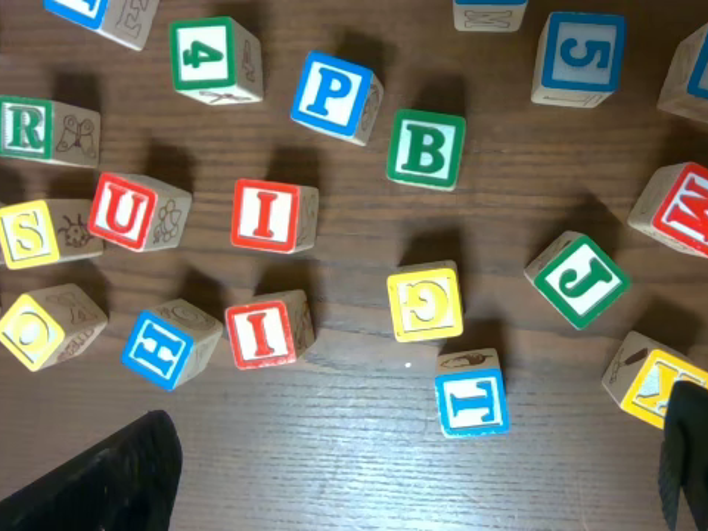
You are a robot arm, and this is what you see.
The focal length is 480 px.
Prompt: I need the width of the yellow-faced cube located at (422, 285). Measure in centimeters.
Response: 3 centimeters

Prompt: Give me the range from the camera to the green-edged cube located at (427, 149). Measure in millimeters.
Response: 202 millimeters

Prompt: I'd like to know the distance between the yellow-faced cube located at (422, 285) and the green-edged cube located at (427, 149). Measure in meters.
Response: 0.06 meters

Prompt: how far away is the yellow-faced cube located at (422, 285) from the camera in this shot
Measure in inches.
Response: 8 inches

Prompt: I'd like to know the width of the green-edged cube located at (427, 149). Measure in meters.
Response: 0.03 meters

